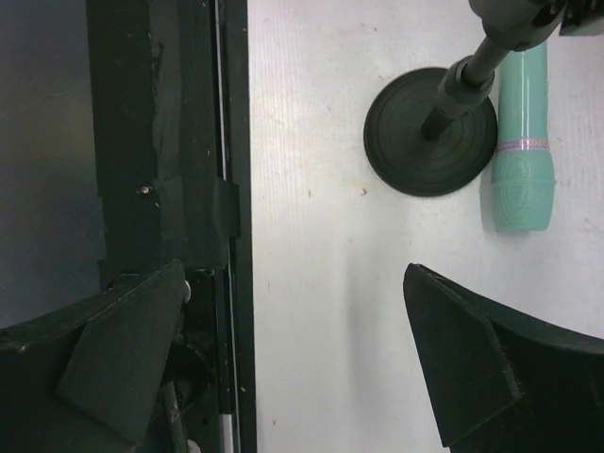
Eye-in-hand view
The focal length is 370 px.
Camera distance of the black rail located at column 160, row 142?
(A) 37 cm (B) 64 cm (C) 21 cm
A
Measure the green microphone located at column 521, row 160 to the black rail located at column 160, row 142, straight line.
(A) 32 cm (B) 15 cm
A
how far is the spot at column 170, row 410 from the spot at column 267, row 173 in real life
(A) 11 cm (B) 40 cm (C) 6 cm (D) 21 cm
D
camera to the green microphone located at column 521, row 160 distance pls
(A) 44 cm (B) 28 cm
B
So how far away from us is the spot at column 426, row 150 in this picture?
(A) 56 cm (B) 31 cm
B
